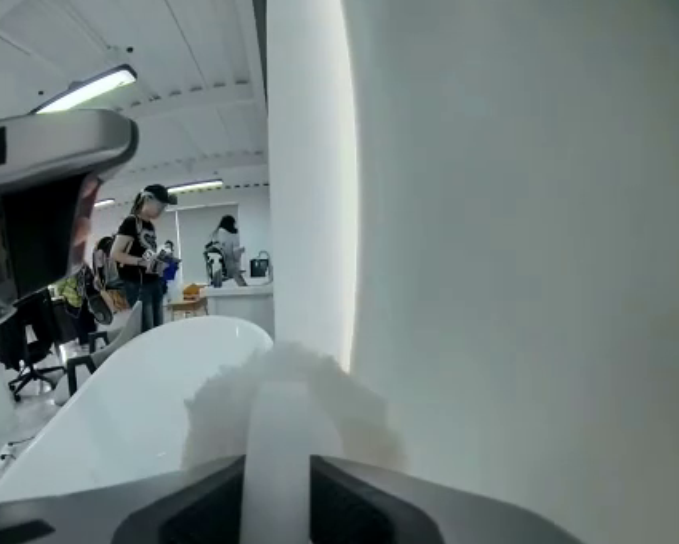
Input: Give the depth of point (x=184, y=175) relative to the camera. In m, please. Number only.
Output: 3.71
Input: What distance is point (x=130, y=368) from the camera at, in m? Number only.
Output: 0.66
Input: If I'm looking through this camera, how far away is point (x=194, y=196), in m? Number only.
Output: 5.08
